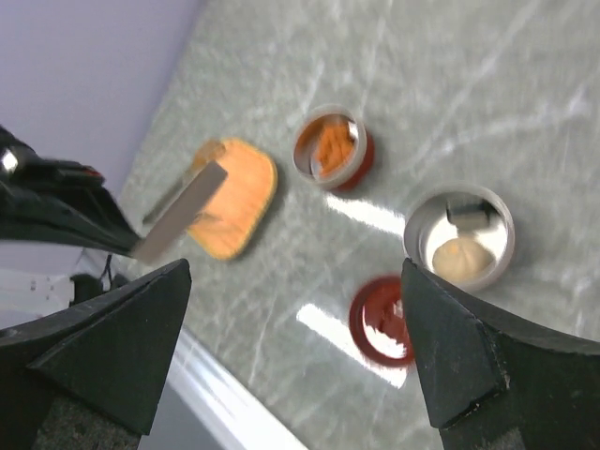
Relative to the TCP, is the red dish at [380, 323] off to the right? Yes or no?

yes

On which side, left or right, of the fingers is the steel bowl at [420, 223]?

right

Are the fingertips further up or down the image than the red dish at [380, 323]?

up

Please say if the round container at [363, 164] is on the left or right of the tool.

right

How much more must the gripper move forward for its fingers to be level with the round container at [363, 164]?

306 mm

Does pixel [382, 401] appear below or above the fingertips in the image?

below

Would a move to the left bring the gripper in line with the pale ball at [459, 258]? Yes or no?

no

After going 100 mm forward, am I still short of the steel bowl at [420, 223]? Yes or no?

yes

